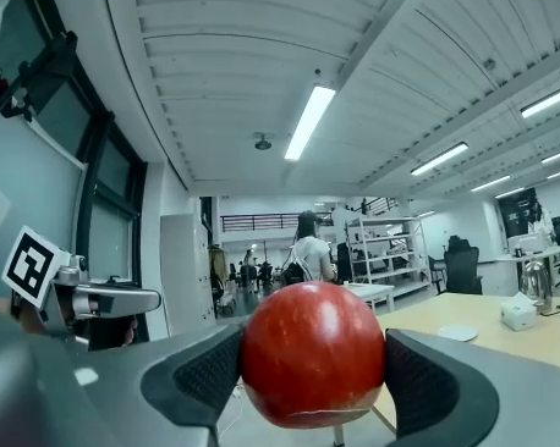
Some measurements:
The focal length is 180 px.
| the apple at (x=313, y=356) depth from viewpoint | 0.06 m |
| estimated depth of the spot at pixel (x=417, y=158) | 2.69 m |
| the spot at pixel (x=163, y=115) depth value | 1.90 m |
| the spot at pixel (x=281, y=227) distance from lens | 5.16 m |
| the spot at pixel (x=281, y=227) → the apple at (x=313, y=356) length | 5.10 m |
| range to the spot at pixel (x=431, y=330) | 0.55 m |
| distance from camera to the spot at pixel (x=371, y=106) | 1.97 m |
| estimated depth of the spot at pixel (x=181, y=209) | 3.09 m |
